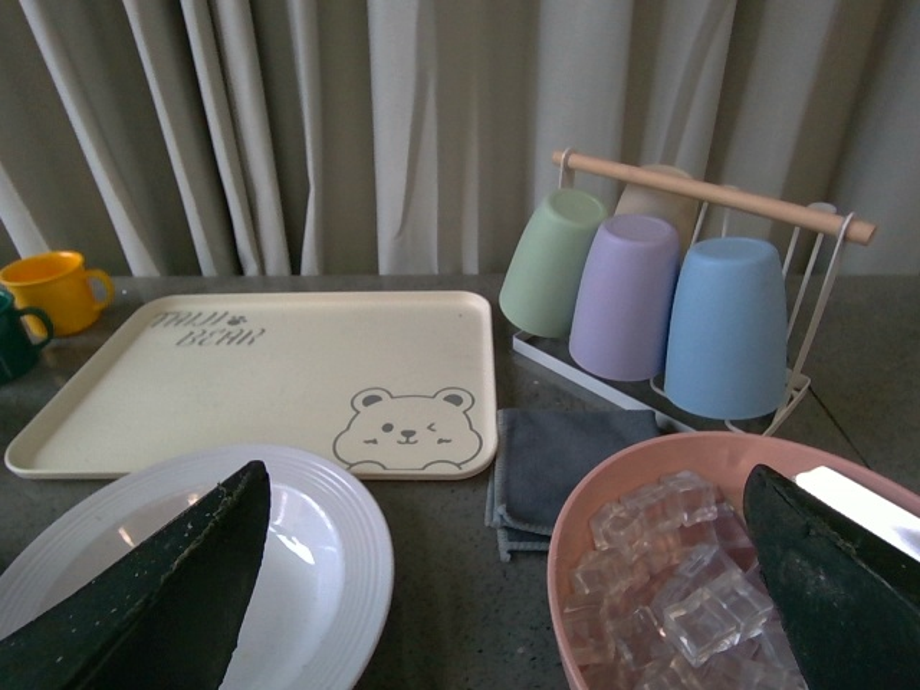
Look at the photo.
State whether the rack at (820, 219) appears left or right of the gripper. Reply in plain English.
Should be right.
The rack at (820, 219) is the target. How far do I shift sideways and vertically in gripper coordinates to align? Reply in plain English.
The alignment correction needed for the rack at (820, 219) in the gripper's frame is 222 millimeters to the right and 39 millimeters down.
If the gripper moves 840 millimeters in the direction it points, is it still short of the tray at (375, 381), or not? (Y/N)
N
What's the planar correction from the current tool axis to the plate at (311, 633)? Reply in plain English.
In the gripper frame, pointing the fingers straight at the plate at (311, 633) calls for a shift of 90 millimeters to the left and 220 millimeters down.
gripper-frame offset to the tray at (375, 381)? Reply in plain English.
Using the gripper's own axes, the move from the fingertips to the tray at (375, 381) is 85 millimeters to the left, 212 millimeters down and 357 millimeters forward.
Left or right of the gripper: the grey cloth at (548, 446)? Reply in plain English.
Right, no doubt.
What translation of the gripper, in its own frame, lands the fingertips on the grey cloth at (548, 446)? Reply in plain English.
Move 56 millimeters to the right, 204 millimeters down and 257 millimeters forward.
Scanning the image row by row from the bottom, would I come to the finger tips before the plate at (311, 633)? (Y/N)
N.
